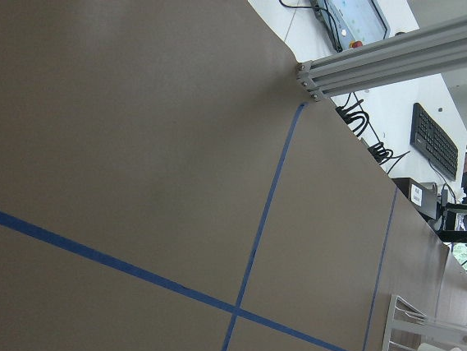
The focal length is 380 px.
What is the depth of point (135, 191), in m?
0.41
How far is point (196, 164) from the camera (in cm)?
47.4
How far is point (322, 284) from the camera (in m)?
0.67
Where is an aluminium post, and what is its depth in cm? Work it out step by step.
Location: (380, 57)
Endpoints: (407, 33), (419, 76)
Size in pixels = √((419 − 407)² + (76 − 33)²) = 45 px
True size ≈ 6.2 cm
Depth = focal length × true size ÷ size in pixels = 380 × 6.2 ÷ 45 = 52.4 cm
